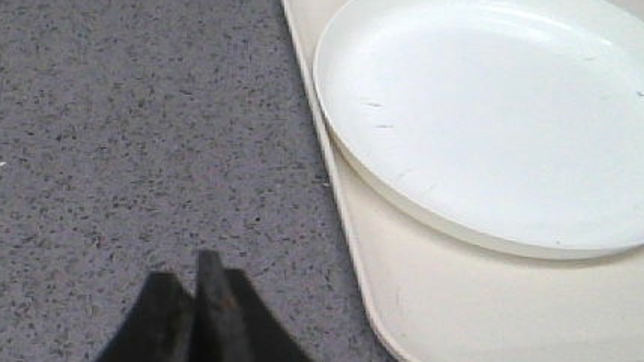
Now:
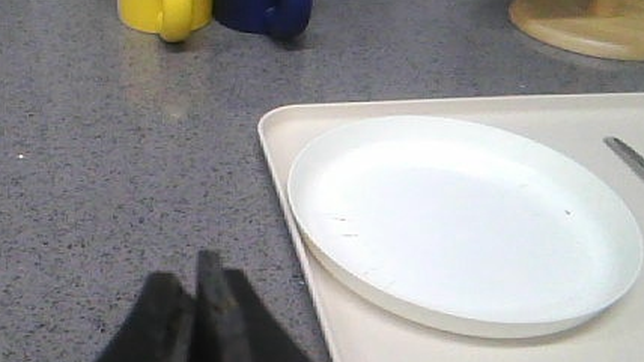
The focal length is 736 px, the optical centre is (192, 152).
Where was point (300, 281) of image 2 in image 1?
[324, 183]
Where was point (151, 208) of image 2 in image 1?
[152, 87]
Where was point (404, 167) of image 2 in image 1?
[449, 32]
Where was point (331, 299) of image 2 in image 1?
[360, 207]
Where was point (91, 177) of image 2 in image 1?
[82, 46]
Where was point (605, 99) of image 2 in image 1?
out of view
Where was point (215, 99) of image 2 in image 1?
out of view
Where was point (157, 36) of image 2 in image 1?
out of view
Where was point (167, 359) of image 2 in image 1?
on the gripper
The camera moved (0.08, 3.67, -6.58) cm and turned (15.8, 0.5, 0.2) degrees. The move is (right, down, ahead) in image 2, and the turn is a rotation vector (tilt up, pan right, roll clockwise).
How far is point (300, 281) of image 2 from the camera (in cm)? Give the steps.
In image 1: (324, 183)
Lens distortion: small
Without the rotation = (324, 183) rotated by (-15.8, -0.5, -0.2) degrees = (324, 393)
Shift in y = 393 - 281 = 112 px
Pixels from centre = 393 - 152 = 241 px
Depth = (focal length * move down - pixels from centre * move ahead) / shift = (736 * 3.67 - 241 * (-6.58)) / 112 = (2701.12 - (-1585.78)) / 112 = 4286.9 / 112 = 38.3 cm
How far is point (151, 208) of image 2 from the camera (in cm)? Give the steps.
In image 1: (152, 87)
Lens distortion: small
Without the rotation = (152, 87) rotated by (-15.8, -0.5, -0.2) degrees = (145, 292)
Shift in y = 292 - 208 = 84 px
Pixels from centre = 292 - 152 = 140 px
Depth = (focal length * move down - pixels from centre * move ahead) / shift = (736 * 3.67 - 140 * (-6.58)) / 84 = (2701.12 - (-921.2)) / 84 = 3622.32 / 84 = 43.1 cm
